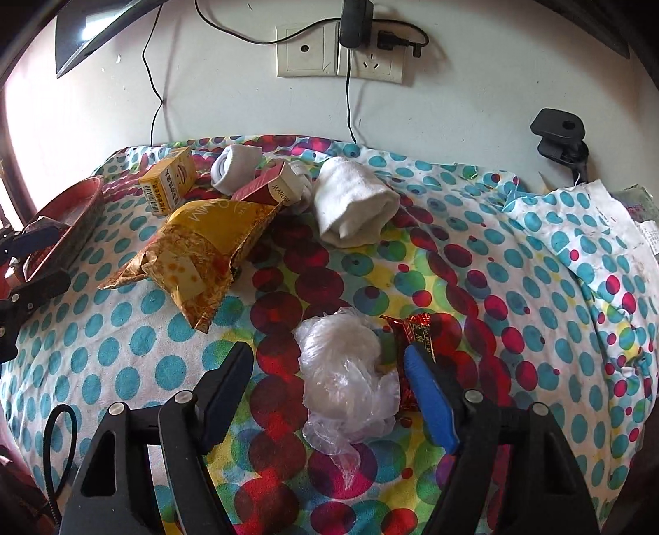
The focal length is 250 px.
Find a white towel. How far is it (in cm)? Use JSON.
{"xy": [353, 205], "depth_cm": 17.2}
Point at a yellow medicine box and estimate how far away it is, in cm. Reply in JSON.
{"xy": [170, 179], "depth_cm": 22.8}
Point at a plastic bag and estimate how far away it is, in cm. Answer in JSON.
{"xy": [351, 403], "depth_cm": 8.8}
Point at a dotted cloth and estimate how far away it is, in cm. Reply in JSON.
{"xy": [520, 337], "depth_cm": 14.8}
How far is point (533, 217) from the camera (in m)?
0.214
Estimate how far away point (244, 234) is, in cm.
17.3
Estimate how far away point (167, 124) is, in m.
0.343
